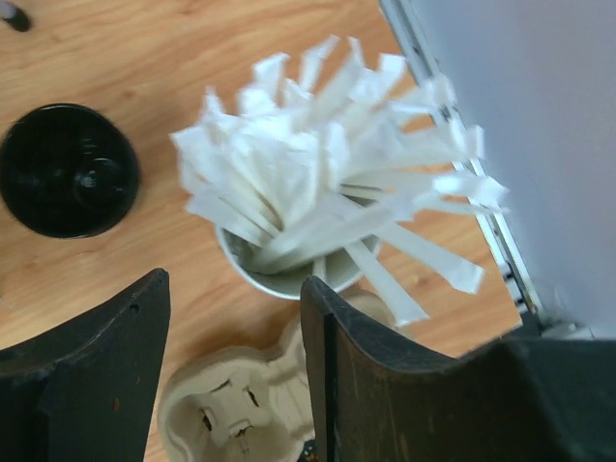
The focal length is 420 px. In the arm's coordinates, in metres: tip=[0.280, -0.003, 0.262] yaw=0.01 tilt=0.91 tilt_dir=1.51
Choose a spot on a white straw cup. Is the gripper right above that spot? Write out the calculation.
White straw cup: at (280, 283)
Spot straight below the gripper: (227, 263)
Error right in the image: about 0.034 m
Error up in the image: about -0.014 m
Image right, in the arm's axes = (cos(yaw), sin(yaw)) = (cos(0.01), sin(0.01)) = (1.000, 0.010)
Image up, in the arm's axes = (-sin(yaw), cos(yaw)) = (-0.010, 1.000)
Move = error right * image right + error up * image up = 0.034 * (1.000, 0.010) + (-0.014) * (-0.010, 1.000) = (0.034, -0.014) m
New position = tip + move = (0.280, -0.003) + (0.034, -0.014) = (0.314, -0.017) m
Distance to move = sqrt(0.034^2 + (-0.014)^2) = 0.037 m
Lined up (within 0.02 m)? 0.037 >= 0.02, so no
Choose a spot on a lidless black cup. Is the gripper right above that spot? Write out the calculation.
Lidless black cup: at (68, 172)
Spot straight below the gripper: (227, 263)
Error right in the image: about -0.128 m
Error up in the image: about 0.070 m
Image right, in the arm's axes = (cos(yaw), sin(yaw)) = (cos(0.01), sin(0.01)) = (1.000, 0.010)
Image up, in the arm's axes = (-sin(yaw), cos(yaw)) = (-0.010, 1.000)
Move = error right * image right + error up * image up = -0.128 * (1.000, 0.010) + 0.070 * (-0.010, 1.000) = (-0.129, 0.069) m
New position = tip + move = (0.280, -0.003) + (-0.129, 0.069) = (0.151, 0.066) m
Distance to move = sqrt((-0.129)^2 + 0.069^2) = 0.146 m
Lined up (within 0.02 m)? 0.146 >= 0.02, so no
